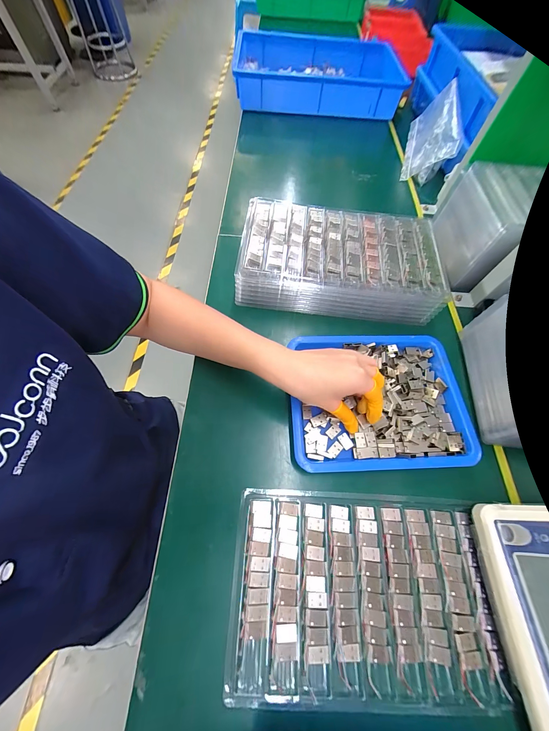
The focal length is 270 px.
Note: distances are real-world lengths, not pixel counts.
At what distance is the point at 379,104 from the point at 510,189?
16.76 inches

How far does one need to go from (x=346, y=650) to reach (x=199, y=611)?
0.14 meters

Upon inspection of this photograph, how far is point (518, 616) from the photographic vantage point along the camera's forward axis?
24.0 cm

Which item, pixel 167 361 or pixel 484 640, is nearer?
pixel 484 640

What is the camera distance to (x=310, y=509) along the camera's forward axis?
0.950ft

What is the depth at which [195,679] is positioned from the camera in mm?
234

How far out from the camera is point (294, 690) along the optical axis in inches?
9.06

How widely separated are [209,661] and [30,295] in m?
0.33

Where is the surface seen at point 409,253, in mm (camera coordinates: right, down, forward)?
(199, -166, 395)

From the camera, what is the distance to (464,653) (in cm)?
24.4

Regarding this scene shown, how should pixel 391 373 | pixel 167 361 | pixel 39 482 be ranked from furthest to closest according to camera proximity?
pixel 167 361, pixel 391 373, pixel 39 482

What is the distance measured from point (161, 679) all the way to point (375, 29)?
5.199ft

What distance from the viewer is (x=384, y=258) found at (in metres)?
0.39

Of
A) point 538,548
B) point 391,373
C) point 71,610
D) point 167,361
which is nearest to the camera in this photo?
point 71,610

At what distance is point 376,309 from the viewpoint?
0.39 meters

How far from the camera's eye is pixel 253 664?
235 millimetres

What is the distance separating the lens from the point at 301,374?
0.28 metres

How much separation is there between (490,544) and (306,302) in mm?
342

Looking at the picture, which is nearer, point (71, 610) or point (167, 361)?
point (71, 610)

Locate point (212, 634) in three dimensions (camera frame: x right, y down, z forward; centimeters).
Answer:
(-5.8, 25.0, 24.9)

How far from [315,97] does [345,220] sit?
513mm

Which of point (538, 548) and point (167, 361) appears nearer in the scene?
point (538, 548)

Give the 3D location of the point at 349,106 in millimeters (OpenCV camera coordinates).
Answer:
(190, -658, 678)
